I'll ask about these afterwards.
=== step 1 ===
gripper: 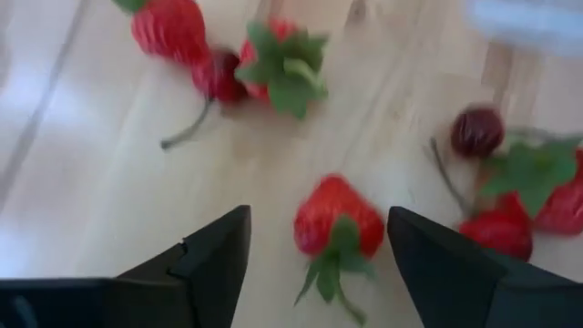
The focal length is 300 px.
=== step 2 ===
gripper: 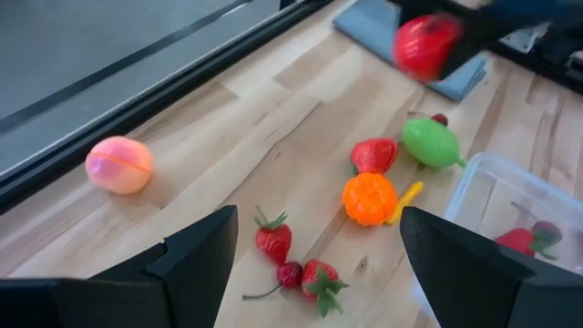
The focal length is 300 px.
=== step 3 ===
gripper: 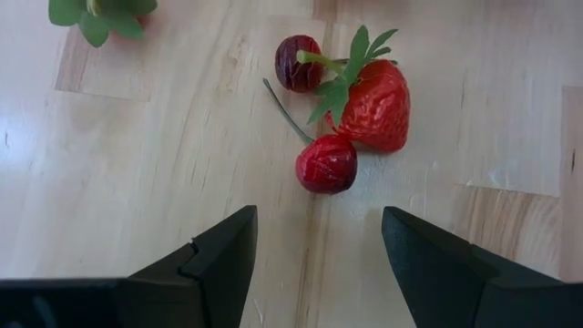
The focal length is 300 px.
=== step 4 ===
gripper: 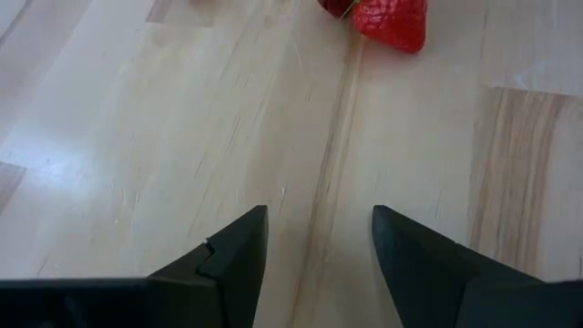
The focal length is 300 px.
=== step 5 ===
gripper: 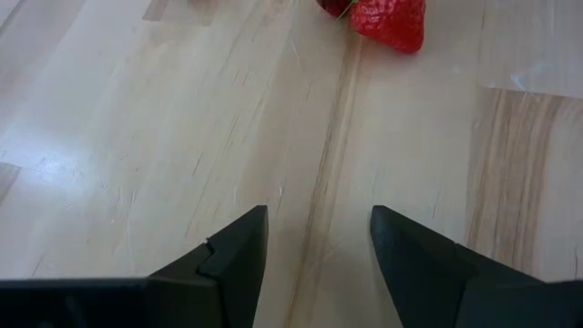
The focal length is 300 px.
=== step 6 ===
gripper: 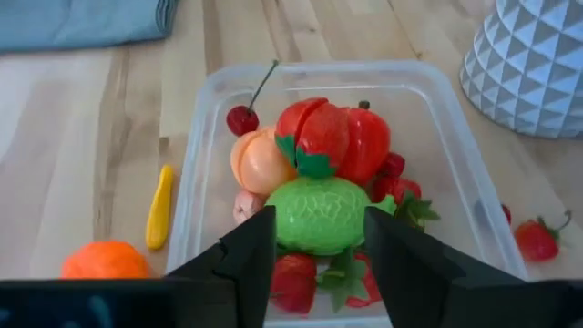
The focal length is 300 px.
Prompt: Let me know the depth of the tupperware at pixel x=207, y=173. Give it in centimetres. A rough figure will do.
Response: 24 centimeters

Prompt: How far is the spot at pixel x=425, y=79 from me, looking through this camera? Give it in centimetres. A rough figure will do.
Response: 29 centimeters

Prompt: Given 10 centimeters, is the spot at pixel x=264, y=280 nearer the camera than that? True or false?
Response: True

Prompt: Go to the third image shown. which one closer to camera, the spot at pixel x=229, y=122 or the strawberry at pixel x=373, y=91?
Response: The strawberry at pixel x=373, y=91

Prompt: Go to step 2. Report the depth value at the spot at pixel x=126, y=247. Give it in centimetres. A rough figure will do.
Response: 26 centimeters

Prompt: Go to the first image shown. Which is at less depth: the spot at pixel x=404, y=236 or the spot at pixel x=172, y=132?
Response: The spot at pixel x=404, y=236

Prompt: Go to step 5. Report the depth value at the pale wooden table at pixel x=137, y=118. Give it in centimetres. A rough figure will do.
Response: 14 centimeters

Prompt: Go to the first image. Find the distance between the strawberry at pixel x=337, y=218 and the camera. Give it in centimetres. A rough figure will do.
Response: 10 centimeters

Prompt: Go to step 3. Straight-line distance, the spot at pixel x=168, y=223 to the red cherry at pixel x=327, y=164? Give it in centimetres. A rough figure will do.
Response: 7 centimeters

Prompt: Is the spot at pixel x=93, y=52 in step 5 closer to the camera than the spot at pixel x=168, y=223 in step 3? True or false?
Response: False

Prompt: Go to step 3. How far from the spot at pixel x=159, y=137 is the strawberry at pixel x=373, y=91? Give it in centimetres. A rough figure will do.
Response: 9 centimeters

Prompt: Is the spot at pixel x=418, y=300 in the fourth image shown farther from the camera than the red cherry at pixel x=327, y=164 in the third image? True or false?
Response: False

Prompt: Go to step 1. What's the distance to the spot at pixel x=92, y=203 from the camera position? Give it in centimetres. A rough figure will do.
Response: 14 centimeters

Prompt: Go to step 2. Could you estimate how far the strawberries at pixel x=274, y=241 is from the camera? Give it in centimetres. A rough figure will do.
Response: 25 centimeters

